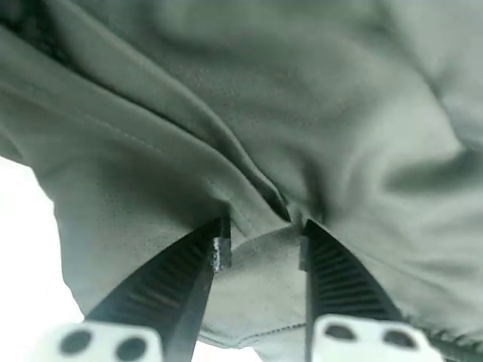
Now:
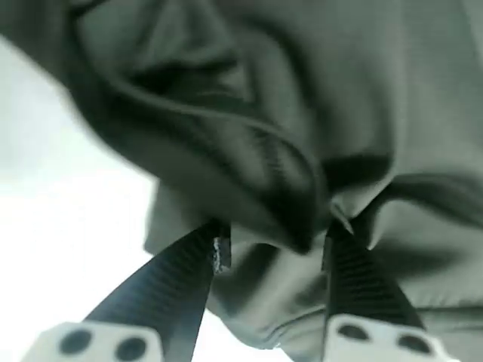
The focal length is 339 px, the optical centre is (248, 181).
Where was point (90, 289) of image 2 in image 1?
[22, 331]
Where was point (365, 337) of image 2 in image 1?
on the gripper
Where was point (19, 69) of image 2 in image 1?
out of view
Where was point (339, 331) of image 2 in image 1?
on the gripper
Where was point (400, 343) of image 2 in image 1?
on the gripper
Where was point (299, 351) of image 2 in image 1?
out of view
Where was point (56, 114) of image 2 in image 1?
out of view
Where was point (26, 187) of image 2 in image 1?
out of view
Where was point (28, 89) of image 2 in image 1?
out of view
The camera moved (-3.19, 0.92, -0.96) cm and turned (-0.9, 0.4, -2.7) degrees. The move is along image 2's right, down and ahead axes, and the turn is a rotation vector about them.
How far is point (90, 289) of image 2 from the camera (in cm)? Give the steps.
Match in image 1: (22, 331)
Lens distortion: small
Corrected for the turn = (22, 331) rotated by (0.9, -0.4, 2.7) degrees = (13, 315)
Disparity in x = 13 - 90 = -77 px
Pixels from centre = 13 - 248 = -235 px
Depth = (focal length × move right - pixels from centre × move ahead) / disparity = (339 × (-3.19) - (-235) × (-0.96)) / (-77) = (-1081.41 - 225.6) / (-77) = -1307.01 / (-77) = 17.0 cm
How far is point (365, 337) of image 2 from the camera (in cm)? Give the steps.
Match in image 1: it moves with the camera, so can't triangulate
Depth by eye ≈ 7.4 cm
